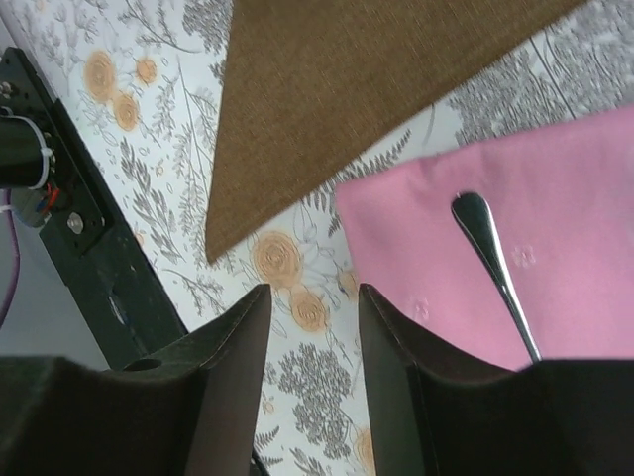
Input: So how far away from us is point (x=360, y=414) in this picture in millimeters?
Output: approximately 257 millimeters
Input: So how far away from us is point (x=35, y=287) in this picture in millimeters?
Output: approximately 428 millimeters
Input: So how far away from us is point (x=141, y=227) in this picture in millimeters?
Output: approximately 324 millimeters
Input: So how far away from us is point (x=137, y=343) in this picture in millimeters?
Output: approximately 358 millimeters
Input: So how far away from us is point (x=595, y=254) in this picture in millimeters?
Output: approximately 176 millimeters
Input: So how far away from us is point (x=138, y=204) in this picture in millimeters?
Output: approximately 321 millimeters
